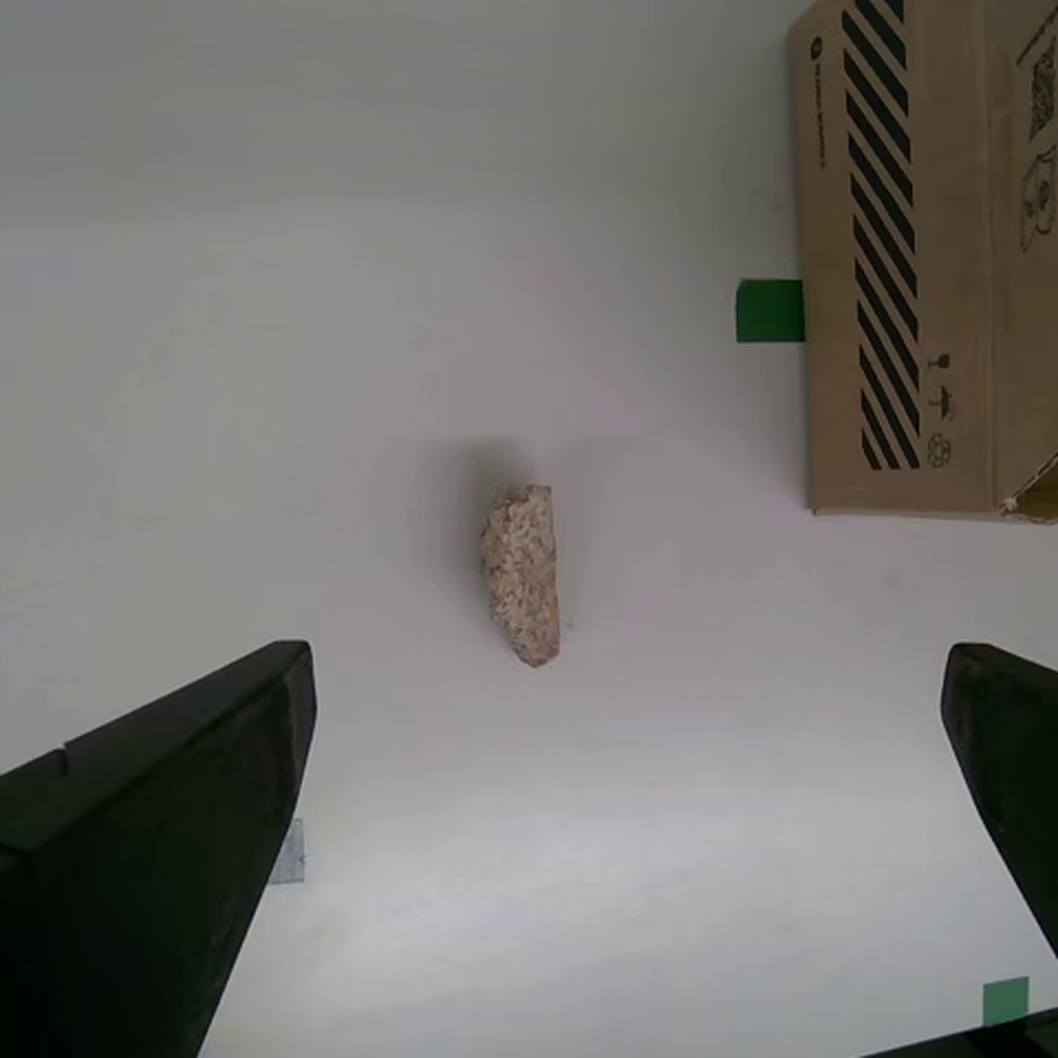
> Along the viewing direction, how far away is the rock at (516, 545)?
Approx. 289 millimeters.
